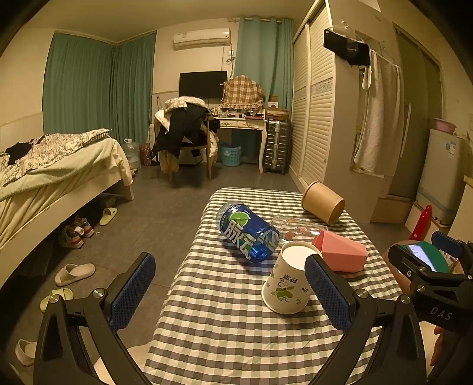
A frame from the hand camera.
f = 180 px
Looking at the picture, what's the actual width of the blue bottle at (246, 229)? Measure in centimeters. 6.1 centimeters
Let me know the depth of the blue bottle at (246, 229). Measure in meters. 0.279 meters
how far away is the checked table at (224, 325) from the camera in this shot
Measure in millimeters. 188 millimeters
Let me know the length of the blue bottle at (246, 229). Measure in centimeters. 12.5 centimeters
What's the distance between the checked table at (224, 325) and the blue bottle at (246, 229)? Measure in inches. 5.8 inches
